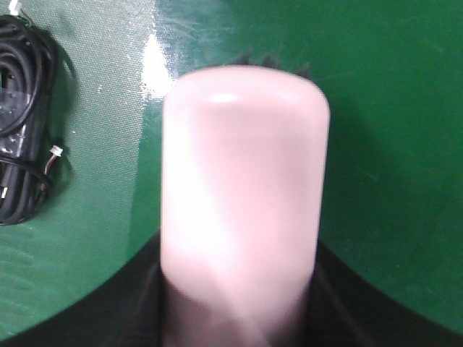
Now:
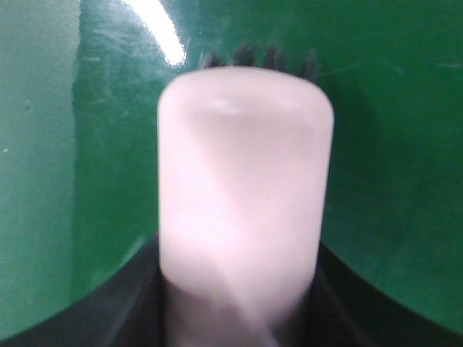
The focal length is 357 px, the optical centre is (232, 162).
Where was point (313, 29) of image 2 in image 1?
[361, 14]
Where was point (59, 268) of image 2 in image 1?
[115, 248]
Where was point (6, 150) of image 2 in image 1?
[74, 131]
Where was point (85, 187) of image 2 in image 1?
[147, 165]
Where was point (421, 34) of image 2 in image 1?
[453, 18]
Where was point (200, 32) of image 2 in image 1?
[261, 19]
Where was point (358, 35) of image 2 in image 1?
[400, 19]
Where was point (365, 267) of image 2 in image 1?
[410, 236]
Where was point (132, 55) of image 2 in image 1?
[199, 40]
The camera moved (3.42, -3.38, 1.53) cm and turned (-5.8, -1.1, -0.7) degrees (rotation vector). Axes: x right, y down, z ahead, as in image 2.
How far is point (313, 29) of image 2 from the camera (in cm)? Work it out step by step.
Same point in image 1: (361, 14)
Lens distortion: small
Without the rotation = (361, 14) rotated by (5.8, 1.1, 0.7) degrees = (378, -30)
Disparity in x = 378 - 313 = 65 px
Pixels from centre = 378 - 232 = 146 px
Depth = (focal length * move right - pixels from centre * move ahead) / disparity = (357 * 3.42 - 146 * 1.53) / 65 = (1220.94 - 223.38) / 65 = 997.56 / 65 = 15.3 cm
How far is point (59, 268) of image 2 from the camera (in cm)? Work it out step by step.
Same point in image 1: (115, 248)
Lens distortion: small
Without the rotation = (115, 248) rotated by (5.8, 1.1, 0.7) degrees = (124, 209)
Disparity in x = 124 - 59 = 65 px
Pixels from centre = 124 - 232 = -108 px
Depth = (focal length * move right - pixels from centre * move ahead) / disparity = (357 * 3.42 - (-108) * 1.53) / 65 = (1220.94 - (-165.24)) / 65 = 1386.18 / 65 = 21.3 cm
